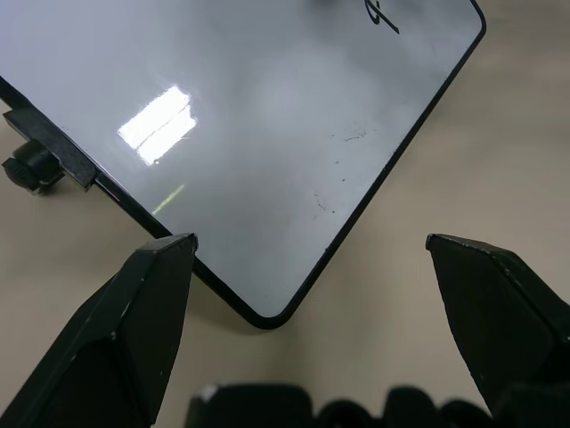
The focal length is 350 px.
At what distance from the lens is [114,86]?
13.7 centimetres

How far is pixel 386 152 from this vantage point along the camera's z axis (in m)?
0.199

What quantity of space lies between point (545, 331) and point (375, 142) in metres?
0.148

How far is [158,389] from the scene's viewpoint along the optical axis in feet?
0.238

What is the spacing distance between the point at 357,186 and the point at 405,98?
70 millimetres

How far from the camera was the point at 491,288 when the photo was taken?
0.074 meters

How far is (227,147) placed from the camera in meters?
0.155

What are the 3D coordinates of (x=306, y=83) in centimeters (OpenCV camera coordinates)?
(1.1, -6.7, 17.8)

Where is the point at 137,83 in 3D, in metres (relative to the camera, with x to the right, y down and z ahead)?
(-0.059, -0.053, 0.141)

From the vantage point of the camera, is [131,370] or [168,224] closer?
[131,370]

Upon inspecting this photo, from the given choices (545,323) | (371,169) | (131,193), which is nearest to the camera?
(545,323)

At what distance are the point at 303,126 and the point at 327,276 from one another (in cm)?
7.5

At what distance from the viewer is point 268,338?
0.153 meters

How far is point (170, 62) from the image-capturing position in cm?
14.7

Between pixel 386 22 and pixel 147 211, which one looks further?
pixel 386 22

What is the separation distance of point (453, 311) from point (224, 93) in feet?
0.412

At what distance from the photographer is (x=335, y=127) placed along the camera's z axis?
183 millimetres

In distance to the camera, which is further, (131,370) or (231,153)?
(231,153)

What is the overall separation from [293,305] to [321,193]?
5.6 cm

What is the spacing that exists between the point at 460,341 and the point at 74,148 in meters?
0.141

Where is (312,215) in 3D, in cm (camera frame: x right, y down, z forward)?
(1.3, 0.0, 17.0)

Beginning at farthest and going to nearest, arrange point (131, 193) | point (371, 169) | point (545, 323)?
1. point (371, 169)
2. point (131, 193)
3. point (545, 323)

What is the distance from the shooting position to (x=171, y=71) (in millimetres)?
147
